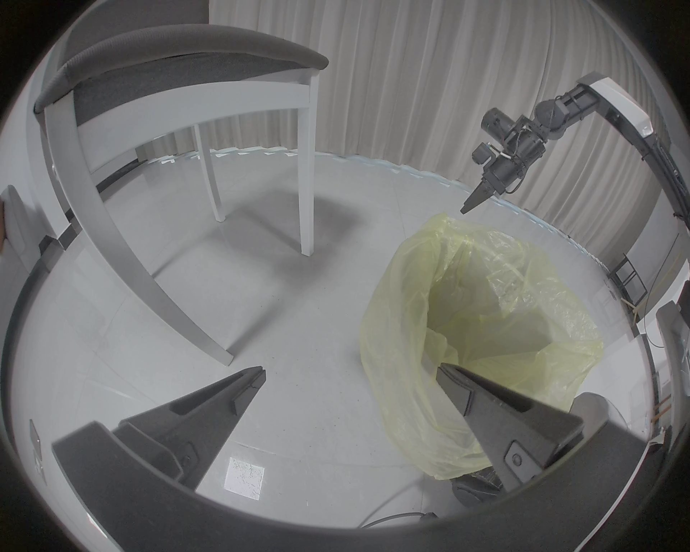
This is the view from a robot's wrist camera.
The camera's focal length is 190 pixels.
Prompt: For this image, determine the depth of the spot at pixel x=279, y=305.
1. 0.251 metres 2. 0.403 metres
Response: 2

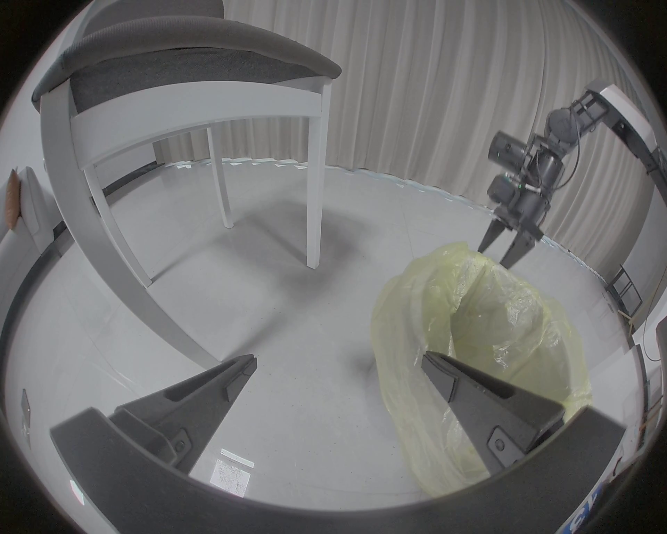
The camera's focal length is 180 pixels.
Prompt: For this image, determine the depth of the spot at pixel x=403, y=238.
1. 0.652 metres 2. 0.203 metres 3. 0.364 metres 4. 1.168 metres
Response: 1

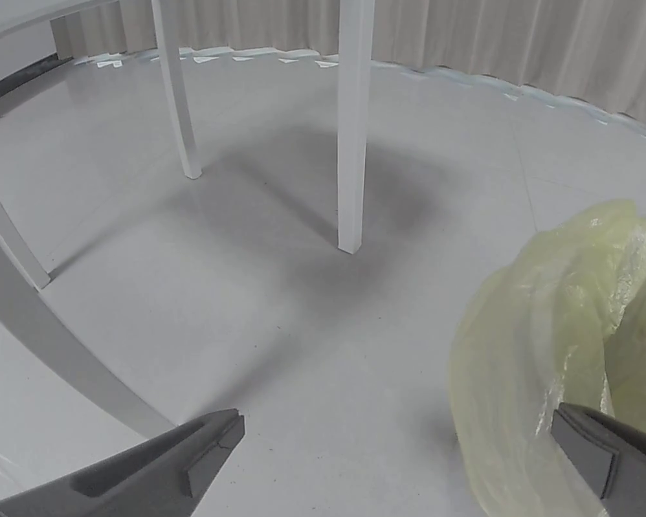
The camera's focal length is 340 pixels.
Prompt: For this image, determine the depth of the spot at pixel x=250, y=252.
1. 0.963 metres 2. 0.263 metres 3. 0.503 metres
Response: 3

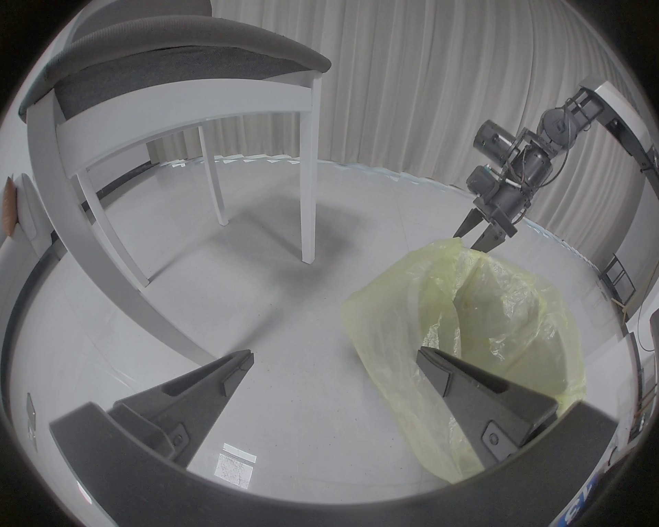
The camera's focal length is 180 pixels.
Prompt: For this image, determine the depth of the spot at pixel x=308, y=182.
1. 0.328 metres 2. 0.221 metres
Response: 1

